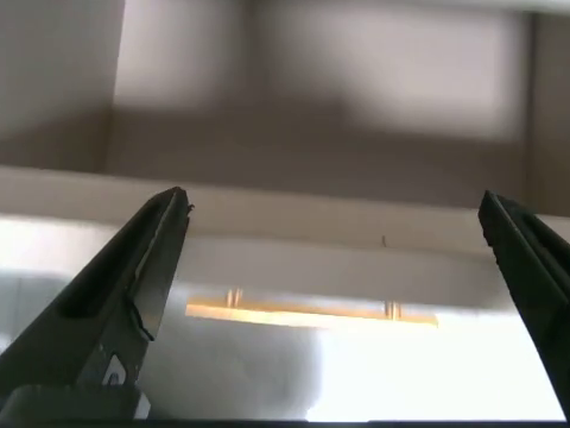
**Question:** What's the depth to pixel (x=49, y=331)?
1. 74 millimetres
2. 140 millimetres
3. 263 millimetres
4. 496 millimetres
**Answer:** 1

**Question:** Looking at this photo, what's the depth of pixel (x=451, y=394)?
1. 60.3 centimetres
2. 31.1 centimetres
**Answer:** 2

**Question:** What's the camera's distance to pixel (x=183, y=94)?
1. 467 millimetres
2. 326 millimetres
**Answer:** 2

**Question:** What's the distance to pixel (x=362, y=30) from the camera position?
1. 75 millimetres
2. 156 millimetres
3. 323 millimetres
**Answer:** 3

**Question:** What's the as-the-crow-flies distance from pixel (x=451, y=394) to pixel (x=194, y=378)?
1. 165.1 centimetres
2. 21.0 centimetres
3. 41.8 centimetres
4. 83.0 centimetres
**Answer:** 2

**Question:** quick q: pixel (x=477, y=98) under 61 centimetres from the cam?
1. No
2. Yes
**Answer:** 2

